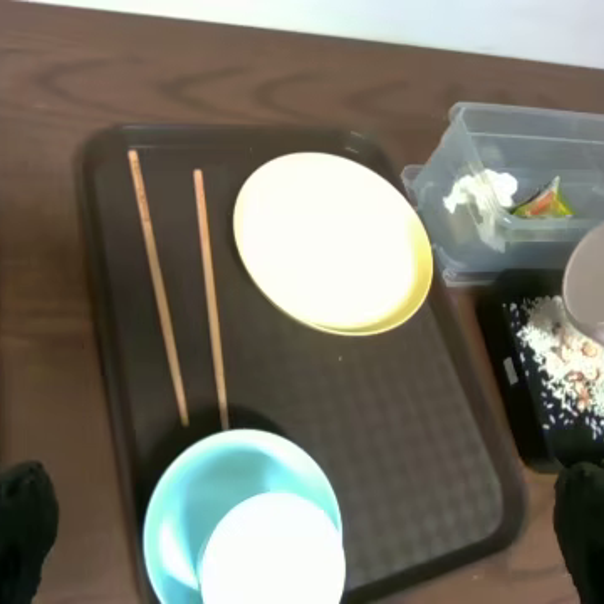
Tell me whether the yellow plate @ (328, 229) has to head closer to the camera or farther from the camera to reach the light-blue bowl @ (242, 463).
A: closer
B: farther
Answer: A
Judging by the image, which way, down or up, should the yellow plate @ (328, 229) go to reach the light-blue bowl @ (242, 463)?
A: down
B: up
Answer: A
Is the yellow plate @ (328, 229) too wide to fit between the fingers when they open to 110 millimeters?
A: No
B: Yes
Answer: B
